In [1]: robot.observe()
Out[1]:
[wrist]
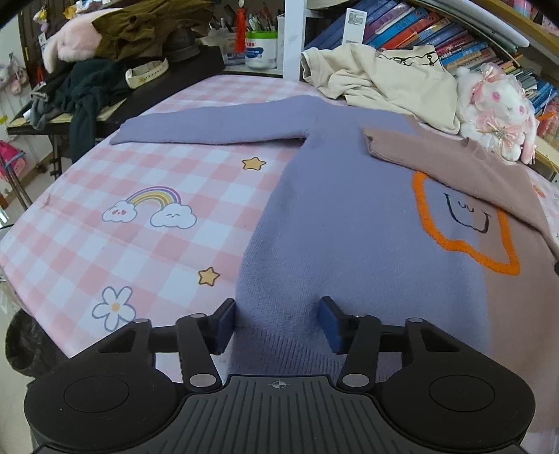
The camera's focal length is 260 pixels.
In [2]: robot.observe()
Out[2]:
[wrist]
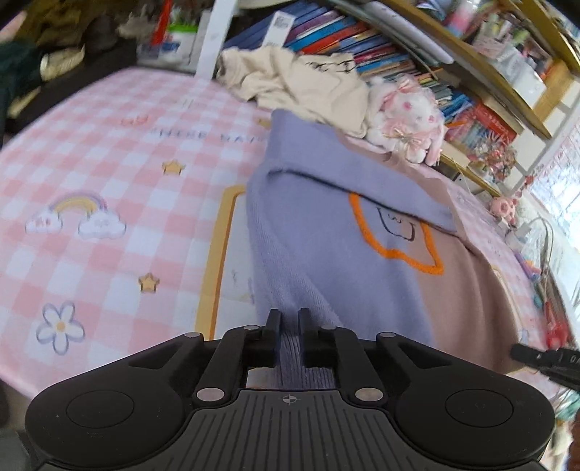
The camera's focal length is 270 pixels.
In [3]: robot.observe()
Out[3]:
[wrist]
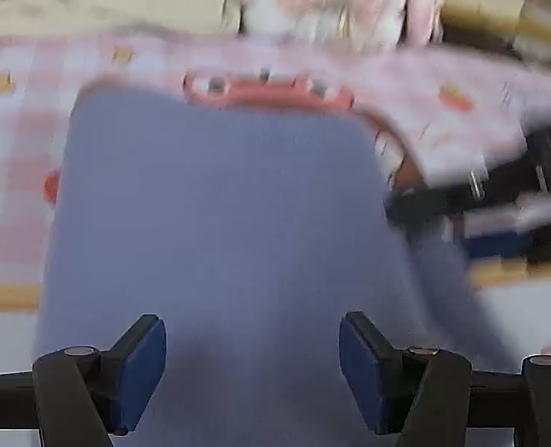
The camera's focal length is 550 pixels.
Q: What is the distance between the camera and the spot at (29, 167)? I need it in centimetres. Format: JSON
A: {"value_cm": 31.1}
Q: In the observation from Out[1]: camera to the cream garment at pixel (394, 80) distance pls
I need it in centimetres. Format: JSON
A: {"value_cm": 38.8}
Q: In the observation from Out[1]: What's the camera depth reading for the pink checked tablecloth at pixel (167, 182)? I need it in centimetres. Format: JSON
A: {"value_cm": 24.6}
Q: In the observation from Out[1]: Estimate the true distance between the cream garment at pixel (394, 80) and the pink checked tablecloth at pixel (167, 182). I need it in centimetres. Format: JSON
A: {"value_cm": 43.2}
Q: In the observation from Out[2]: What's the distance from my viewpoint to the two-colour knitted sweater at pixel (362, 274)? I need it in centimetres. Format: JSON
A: {"value_cm": 24.7}
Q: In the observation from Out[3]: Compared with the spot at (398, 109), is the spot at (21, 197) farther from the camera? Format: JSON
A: {"value": false}
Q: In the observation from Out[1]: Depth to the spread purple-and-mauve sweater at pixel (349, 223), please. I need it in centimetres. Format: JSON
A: {"value_cm": 20.6}
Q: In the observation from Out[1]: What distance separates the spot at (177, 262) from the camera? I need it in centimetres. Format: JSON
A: {"value_cm": 18.5}
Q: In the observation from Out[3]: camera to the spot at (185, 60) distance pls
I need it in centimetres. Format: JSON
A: {"value_cm": 43.1}
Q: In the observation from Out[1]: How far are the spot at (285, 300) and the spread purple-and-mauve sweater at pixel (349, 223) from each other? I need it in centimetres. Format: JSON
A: {"value_cm": 9.2}
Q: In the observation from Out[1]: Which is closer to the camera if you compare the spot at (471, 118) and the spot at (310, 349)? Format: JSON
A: {"value": "spot at (310, 349)"}
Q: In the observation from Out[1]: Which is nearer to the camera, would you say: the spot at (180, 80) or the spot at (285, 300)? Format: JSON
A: {"value": "spot at (285, 300)"}
